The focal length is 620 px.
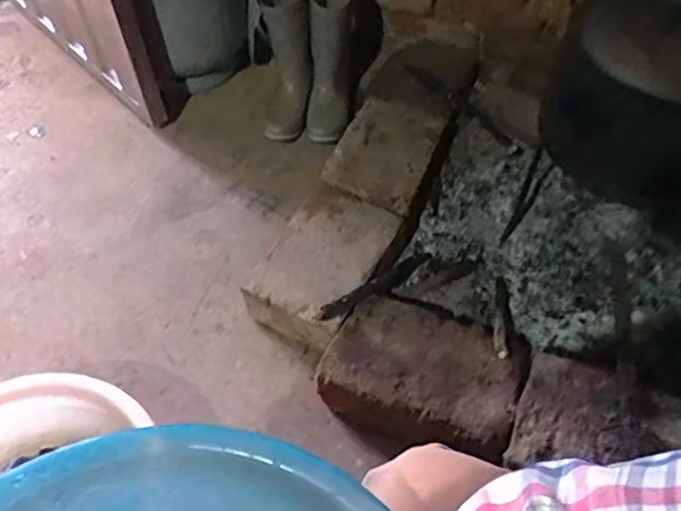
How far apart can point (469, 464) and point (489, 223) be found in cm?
78.8

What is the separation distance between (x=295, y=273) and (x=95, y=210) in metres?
0.491

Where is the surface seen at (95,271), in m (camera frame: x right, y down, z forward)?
(-0.453, 0.030, 1.140)

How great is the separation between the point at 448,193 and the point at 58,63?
109.2cm

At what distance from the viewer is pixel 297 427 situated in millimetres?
906

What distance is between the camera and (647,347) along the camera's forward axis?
3.237ft

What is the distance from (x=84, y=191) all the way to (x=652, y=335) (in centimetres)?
109.5

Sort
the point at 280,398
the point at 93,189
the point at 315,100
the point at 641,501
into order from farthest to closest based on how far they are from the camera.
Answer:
the point at 315,100
the point at 93,189
the point at 280,398
the point at 641,501

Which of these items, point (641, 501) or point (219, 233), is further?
point (219, 233)

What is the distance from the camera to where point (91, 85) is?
1.523 m

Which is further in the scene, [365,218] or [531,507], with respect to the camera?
[365,218]

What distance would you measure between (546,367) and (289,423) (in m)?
0.377

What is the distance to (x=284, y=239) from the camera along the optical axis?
104.9cm

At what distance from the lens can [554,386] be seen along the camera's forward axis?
2.792ft

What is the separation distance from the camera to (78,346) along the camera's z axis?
1.027 meters

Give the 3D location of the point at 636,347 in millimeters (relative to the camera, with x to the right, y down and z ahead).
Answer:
(474, 147, 987)

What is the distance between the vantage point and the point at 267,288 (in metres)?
0.979

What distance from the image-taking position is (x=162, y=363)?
1013mm

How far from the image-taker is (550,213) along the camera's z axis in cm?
114.2

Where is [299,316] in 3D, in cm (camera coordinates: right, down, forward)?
(-6.3, 9.4, 95.7)

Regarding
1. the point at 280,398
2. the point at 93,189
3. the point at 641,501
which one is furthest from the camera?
the point at 93,189

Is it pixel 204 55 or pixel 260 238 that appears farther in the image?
pixel 204 55

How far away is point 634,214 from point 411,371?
0.550 meters
